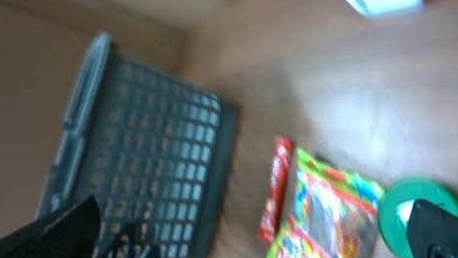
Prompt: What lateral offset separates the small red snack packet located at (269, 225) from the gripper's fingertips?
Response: Maybe 0.8in right.

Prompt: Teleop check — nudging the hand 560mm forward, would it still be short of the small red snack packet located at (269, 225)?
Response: Nope

